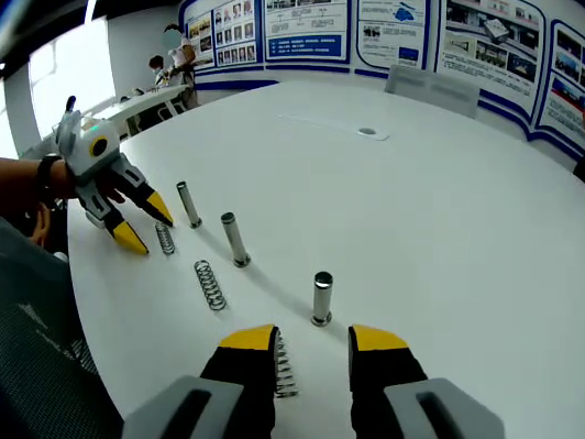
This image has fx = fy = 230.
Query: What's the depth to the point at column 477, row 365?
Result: about 11 centimeters
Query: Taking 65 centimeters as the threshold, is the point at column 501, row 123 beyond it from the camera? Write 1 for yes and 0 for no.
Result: 1
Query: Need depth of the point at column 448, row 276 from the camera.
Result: about 19 centimeters
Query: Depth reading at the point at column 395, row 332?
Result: about 15 centimeters
